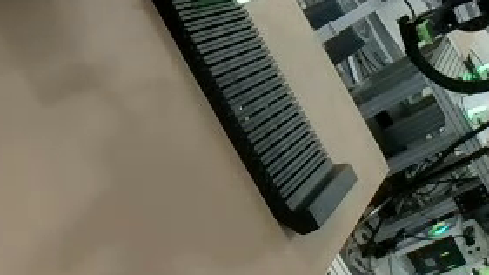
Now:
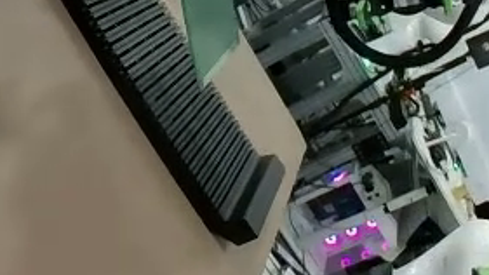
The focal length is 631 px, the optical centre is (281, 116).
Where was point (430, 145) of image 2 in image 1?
out of view
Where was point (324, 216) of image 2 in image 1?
[425, 270]
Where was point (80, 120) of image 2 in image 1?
[161, 103]
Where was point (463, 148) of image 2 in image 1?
out of view
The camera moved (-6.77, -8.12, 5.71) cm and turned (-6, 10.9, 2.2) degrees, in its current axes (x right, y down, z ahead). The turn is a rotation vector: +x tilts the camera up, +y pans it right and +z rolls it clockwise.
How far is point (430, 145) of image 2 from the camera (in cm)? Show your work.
Match in image 1: out of view, so can't triangulate
Estimated depth: about 277.9 cm
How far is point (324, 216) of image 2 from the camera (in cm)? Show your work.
Match in image 1: (425, 270)
Lens distortion: too large to triangulate
Estimated depth: about 299.2 cm
